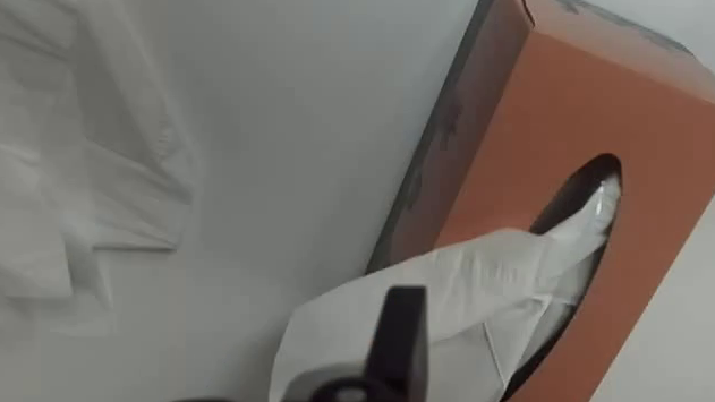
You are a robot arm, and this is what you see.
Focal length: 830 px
From where the picture was taken, pixel (366, 266) is about 53.2 centimetres away.
The z-distance from the camera to the tissue box @ (635, 117) is 35.3 centimetres.
Of pixel (584, 2) and pixel (207, 364), the lower depth value goes to pixel (584, 2).
Of pixel (68, 95) and pixel (550, 267), the one sitting further away is pixel (68, 95).
From where the picture was taken, pixel (383, 263) is about 47.8 centimetres away.
The straight-line distance between the tissue box @ (635, 117) and pixel (366, 266) is 22.7 centimetres.
